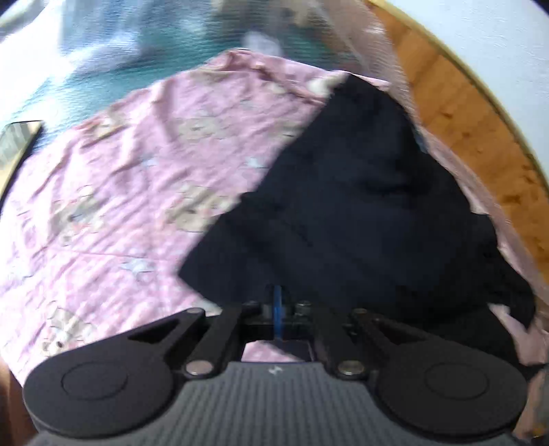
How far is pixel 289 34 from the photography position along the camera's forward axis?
443 millimetres

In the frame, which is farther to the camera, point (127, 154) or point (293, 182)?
point (293, 182)

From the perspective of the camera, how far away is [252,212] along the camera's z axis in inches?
11.08

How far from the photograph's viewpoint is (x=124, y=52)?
1.022 feet

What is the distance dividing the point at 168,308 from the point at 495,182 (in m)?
0.734

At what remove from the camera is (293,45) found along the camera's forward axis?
1.482 feet

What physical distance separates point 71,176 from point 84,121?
91 mm

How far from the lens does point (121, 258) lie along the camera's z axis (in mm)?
213

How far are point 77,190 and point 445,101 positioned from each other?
0.693 meters

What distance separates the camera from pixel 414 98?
19.13 inches

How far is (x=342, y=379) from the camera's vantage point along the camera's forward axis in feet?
0.185

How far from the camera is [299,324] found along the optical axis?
10.0cm

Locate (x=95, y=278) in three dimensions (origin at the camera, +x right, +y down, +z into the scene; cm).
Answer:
(-17.3, 3.9, 19.5)

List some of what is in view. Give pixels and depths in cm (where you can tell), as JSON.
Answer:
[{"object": "wooden wall panel", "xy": [456, 113], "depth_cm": 44.2}, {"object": "dark garment", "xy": [360, 213]}, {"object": "clear plastic film", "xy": [387, 51]}]

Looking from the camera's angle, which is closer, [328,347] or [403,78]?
[328,347]

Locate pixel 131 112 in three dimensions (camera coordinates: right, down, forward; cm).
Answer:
(-19.8, -16.6, 27.5)

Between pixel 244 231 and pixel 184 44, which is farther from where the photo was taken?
pixel 184 44

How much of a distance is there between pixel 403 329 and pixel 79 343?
0.816ft
